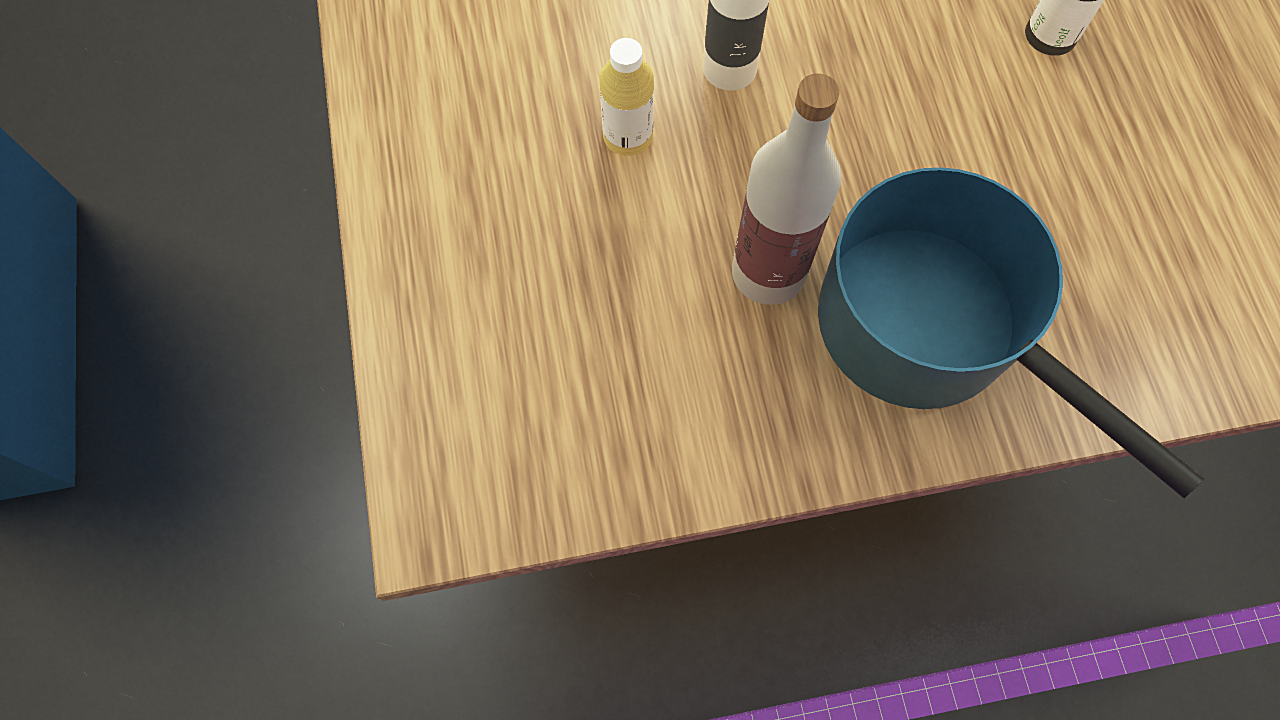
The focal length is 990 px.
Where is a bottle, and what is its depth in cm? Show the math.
Pixel: (789, 199)
Edge pixels: (750, 173), (833, 203)
Apparent span = √((833 − 750)² + (203 − 173)²) = 88 px
Actual span ≈ 7.2 cm
Depth = focal length × actual span / apparent span = 990 × 7.2 / 88 = 81.0 cm
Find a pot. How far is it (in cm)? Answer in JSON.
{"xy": [957, 302], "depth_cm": 98.8}
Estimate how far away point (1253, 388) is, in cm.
96.0
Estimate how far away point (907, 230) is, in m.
1.02
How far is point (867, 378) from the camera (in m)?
0.93
